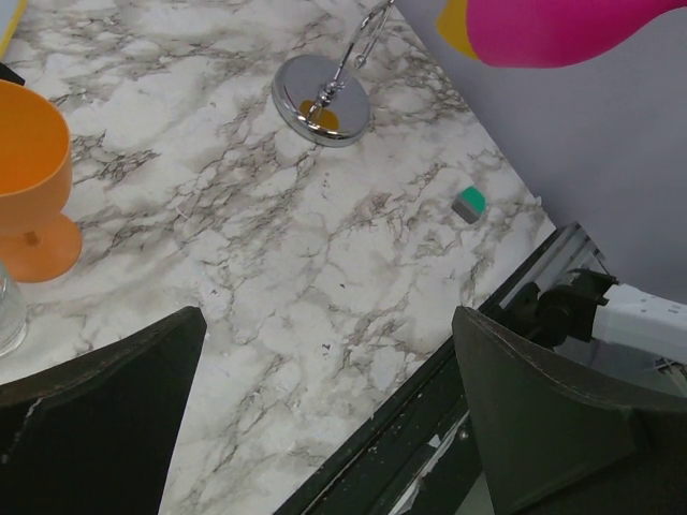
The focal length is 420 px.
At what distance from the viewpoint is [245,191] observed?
50.1 centimetres

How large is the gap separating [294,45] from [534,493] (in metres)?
0.667

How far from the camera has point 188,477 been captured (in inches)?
14.68

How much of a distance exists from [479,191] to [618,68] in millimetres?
272

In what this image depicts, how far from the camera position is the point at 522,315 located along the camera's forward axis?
0.576m

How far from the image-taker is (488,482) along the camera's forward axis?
4.49 inches

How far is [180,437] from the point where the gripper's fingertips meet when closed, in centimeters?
30.8

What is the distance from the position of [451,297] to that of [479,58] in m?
0.350

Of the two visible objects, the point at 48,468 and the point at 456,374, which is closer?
the point at 48,468

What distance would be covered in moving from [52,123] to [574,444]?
13.18 inches

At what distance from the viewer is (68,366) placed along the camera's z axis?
0.301ft

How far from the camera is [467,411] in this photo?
0.533 metres

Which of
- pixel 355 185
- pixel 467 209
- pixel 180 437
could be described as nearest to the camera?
pixel 180 437

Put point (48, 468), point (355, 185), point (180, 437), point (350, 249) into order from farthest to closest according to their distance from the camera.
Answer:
point (355, 185) > point (350, 249) > point (180, 437) > point (48, 468)

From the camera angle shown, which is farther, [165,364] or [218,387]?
[218,387]

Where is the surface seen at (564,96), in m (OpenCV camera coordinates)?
(0.361, -0.278, 0.694)

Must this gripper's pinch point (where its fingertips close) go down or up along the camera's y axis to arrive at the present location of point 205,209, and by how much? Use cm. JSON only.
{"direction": "up", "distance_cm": 7.8}

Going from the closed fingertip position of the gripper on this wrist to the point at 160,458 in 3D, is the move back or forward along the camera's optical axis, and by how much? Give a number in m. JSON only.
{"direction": "back", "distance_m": 0.035}

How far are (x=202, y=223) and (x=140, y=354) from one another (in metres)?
0.382

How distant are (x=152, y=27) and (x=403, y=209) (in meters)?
0.402

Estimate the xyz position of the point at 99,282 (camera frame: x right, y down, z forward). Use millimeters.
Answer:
(-234, 19, 395)

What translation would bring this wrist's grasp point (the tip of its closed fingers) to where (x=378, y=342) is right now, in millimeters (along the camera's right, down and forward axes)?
(45, 78, 363)

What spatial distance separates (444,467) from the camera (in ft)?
1.608

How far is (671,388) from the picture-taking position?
2.453ft

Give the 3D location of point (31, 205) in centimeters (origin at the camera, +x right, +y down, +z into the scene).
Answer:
(-19.9, -3.6, 26.2)

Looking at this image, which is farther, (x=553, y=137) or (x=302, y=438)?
(x=553, y=137)

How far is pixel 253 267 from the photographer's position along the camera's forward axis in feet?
1.550
